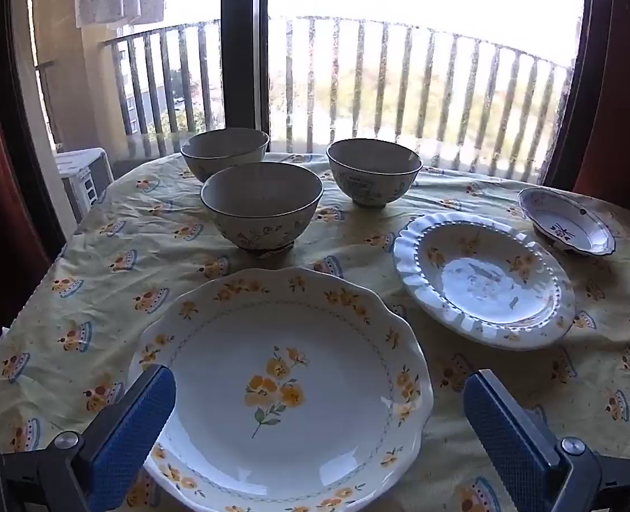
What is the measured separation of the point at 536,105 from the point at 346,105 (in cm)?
48.7

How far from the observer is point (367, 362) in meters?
0.257

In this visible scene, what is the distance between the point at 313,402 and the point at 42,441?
224 mm

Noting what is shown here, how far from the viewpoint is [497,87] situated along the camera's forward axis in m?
0.688

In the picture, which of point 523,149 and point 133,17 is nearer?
point 523,149

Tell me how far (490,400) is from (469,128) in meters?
0.840

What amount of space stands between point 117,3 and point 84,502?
1.350 m

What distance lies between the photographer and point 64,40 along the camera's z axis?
1539mm

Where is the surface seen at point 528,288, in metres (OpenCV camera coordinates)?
(0.233, 0.033, 0.327)

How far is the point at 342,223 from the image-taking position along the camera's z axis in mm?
425

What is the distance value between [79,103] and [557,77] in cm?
263.5

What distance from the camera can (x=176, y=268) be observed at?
35.0 centimetres

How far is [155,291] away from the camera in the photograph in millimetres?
323

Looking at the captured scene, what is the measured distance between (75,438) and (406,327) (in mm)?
230

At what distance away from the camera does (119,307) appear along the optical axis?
0.995 ft

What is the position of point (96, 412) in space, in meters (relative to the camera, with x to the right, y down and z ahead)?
(-0.173, 0.121, 0.214)

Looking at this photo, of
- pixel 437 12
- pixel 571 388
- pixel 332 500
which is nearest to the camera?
pixel 332 500

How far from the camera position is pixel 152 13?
0.985 meters

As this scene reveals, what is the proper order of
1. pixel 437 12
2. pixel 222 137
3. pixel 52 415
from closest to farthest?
pixel 52 415, pixel 222 137, pixel 437 12

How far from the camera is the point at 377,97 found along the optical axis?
0.743 metres

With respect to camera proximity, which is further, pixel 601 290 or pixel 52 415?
pixel 601 290

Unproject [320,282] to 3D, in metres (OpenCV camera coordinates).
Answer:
(0.005, 0.023, 0.296)
